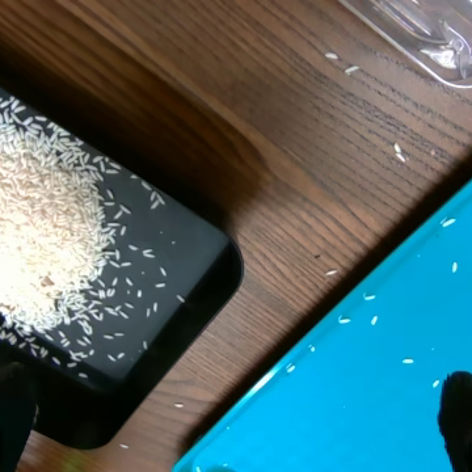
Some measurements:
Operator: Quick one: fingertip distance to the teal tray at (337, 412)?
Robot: roughly 22.6 cm
